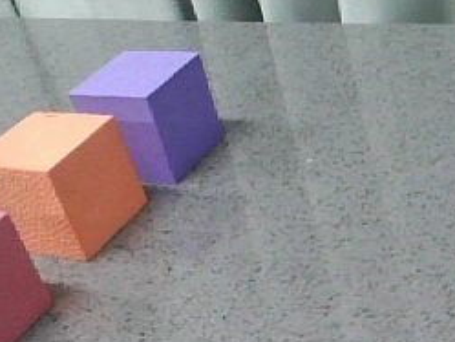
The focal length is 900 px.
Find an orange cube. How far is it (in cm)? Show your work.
Location: (63, 174)
Endpoints: (20, 122), (111, 236)
Size in the image = √((111 - 20)² + (236 - 122)²) = 146 px
Real size ≈ 8.4 cm
Depth = focal length · real size / size in the image = 900 · 8.4 / 146 = 51.8 cm
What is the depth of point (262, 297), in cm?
44.8
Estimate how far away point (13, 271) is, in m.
0.451
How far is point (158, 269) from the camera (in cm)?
48.5
